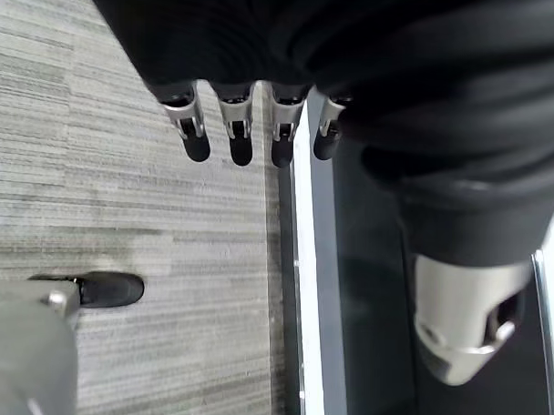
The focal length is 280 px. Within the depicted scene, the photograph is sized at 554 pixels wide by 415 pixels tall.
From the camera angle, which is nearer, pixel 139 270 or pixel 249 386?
pixel 139 270

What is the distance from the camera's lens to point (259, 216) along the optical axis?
0.692 m

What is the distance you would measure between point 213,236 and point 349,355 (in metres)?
0.383

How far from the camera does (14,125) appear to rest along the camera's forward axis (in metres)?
0.502

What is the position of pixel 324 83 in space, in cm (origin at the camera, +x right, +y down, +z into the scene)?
(1.1, -2.7, 6.4)

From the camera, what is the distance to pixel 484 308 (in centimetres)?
4.7

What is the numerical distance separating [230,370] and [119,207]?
403 millimetres

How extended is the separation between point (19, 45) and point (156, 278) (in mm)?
490

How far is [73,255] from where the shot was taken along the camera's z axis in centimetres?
50.3

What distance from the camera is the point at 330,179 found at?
63.1 centimetres

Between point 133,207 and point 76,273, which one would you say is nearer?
point 76,273

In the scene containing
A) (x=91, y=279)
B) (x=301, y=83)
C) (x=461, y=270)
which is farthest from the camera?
(x=91, y=279)

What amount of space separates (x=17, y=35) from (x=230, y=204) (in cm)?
48.8

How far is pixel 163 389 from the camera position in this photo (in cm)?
52.5

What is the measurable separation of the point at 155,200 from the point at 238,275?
237 mm

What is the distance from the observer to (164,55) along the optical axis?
73mm

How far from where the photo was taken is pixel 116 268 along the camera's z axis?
0.529m

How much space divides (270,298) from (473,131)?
0.670 metres

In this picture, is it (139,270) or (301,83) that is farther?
(139,270)

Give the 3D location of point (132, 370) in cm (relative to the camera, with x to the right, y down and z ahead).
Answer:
(-26.4, 30.0, 50.8)

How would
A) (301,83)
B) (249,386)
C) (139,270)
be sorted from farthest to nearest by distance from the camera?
(249,386) > (139,270) > (301,83)

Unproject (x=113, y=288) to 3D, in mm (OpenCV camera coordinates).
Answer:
(-290, 144, 502)

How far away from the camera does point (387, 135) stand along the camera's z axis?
0.051 metres
